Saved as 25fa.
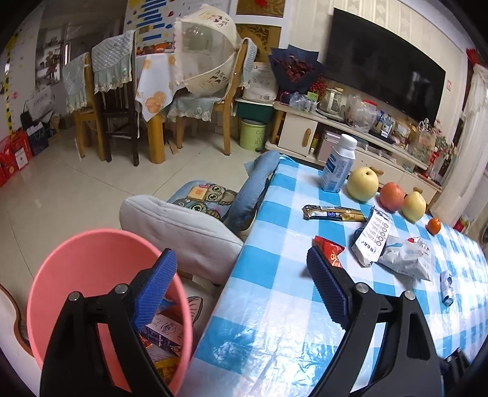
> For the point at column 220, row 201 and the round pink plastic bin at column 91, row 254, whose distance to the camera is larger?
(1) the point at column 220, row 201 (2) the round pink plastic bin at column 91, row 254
(1)
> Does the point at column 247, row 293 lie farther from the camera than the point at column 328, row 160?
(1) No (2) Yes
(1)
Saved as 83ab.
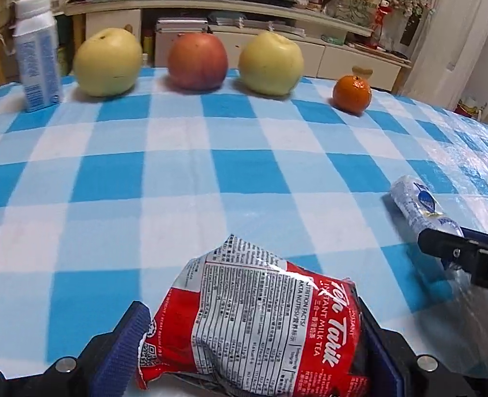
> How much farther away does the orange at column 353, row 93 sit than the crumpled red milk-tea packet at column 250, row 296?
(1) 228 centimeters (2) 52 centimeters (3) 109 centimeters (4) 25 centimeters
(4)
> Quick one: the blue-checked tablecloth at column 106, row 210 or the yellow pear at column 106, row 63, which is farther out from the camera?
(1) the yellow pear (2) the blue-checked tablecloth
(1)
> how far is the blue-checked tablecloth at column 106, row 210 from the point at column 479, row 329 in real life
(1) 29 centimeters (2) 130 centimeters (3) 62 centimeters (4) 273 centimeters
(1)
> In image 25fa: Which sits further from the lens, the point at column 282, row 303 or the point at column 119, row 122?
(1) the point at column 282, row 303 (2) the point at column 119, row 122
(2)
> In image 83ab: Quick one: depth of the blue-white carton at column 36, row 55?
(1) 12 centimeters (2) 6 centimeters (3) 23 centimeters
(3)
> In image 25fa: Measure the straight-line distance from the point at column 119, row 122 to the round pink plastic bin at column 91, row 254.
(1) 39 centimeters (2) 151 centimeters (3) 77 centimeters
(2)
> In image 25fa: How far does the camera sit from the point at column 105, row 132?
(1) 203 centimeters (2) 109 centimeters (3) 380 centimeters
(2)
